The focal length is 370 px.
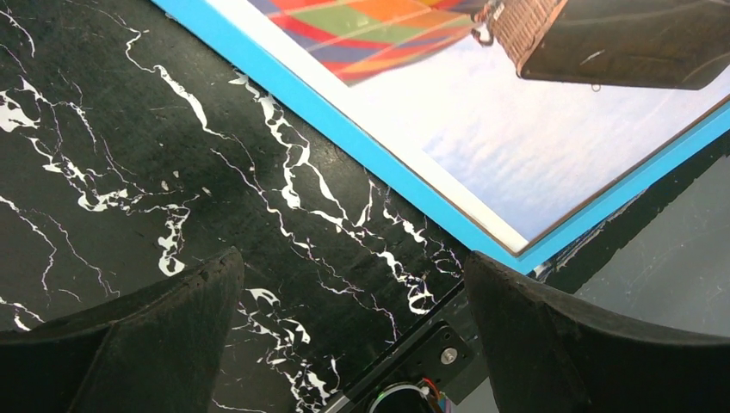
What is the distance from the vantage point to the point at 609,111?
0.999 ft

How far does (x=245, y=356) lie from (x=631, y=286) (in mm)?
472

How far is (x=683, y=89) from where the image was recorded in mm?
298

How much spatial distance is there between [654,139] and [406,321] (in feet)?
0.902

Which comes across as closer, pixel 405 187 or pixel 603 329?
pixel 603 329

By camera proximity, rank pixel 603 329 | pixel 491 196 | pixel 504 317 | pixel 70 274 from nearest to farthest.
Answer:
pixel 603 329 < pixel 504 317 < pixel 70 274 < pixel 491 196

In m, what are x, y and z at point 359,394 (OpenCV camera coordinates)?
(0.001, 0.190, 0.381)

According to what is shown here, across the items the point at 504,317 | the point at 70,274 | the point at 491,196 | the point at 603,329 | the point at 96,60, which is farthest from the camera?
the point at 491,196

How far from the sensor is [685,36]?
27.6 cm

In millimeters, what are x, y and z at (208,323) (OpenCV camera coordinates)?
(-47, 36, 116)

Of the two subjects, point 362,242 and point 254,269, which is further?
point 362,242

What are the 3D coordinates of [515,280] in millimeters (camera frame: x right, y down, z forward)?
(45, 20, 107)

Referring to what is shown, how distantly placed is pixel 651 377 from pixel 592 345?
0.014m

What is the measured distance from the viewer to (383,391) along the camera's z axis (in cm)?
37.6

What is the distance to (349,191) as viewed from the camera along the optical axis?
314 mm

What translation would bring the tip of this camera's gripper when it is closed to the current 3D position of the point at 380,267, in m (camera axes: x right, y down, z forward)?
(0.023, 0.035, 0.196)

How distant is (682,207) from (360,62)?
460 mm

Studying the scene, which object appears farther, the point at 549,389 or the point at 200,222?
the point at 200,222

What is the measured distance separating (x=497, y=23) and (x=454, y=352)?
1.065 feet

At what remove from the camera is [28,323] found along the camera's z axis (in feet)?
0.872

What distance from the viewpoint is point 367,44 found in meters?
0.250

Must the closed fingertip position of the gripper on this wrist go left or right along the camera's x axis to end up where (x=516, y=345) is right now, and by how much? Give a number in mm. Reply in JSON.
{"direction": "right", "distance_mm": 46}

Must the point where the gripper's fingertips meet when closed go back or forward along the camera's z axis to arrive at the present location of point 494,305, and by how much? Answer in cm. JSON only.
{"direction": "back", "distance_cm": 3.1}

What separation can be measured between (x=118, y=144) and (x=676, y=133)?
44.0cm

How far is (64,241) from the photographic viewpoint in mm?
258

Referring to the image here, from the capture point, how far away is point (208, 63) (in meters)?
0.254

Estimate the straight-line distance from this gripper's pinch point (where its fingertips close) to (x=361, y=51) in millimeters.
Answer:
162
